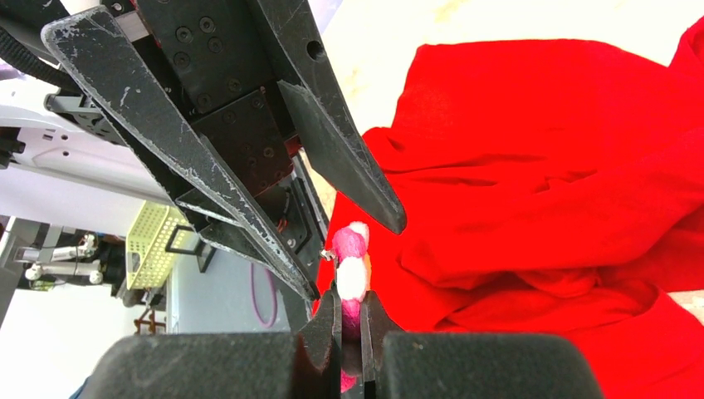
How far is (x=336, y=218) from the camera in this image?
47.9 cm

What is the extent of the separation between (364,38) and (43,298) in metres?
2.846

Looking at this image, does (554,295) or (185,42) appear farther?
(554,295)

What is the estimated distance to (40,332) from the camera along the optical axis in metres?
2.183

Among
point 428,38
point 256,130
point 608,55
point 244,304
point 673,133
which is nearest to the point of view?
point 256,130

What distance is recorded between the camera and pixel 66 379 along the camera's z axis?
2131 mm

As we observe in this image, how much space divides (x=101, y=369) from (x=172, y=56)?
14.3cm

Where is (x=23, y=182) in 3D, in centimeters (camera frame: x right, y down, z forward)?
(-80.7, -5.2, 85.8)

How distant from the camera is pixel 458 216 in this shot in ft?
0.726

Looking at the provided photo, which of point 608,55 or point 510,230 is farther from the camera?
point 608,55

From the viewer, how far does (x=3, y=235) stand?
1031 mm

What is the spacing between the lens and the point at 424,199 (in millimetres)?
380

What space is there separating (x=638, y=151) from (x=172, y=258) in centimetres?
102.7

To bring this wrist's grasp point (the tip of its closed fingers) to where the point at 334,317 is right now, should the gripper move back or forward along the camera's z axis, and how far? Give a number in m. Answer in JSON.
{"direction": "back", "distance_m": 0.042}

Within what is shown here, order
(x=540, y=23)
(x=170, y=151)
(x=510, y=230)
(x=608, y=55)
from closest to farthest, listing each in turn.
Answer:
(x=170, y=151) → (x=510, y=230) → (x=608, y=55) → (x=540, y=23)

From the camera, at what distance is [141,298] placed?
1621 mm

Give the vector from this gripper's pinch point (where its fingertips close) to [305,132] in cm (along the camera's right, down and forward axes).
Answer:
(-2.3, -7.0, 2.5)

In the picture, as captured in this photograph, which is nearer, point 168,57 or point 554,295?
point 168,57

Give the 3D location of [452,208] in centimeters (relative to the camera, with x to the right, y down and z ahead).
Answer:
(9.2, 0.4, 35.3)

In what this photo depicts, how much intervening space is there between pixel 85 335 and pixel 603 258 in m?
3.026

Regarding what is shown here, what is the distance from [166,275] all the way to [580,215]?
3.477 ft

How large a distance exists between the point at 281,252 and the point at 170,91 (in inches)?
3.33

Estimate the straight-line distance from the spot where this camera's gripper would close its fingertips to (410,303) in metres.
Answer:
0.100

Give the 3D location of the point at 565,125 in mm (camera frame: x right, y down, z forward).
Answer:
(171, -64, 294)

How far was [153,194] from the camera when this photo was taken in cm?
74.4

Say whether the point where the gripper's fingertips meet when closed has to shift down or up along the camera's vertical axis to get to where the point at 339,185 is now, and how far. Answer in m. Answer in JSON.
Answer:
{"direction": "up", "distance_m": 0.045}

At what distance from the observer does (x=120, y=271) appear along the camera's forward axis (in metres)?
1.530
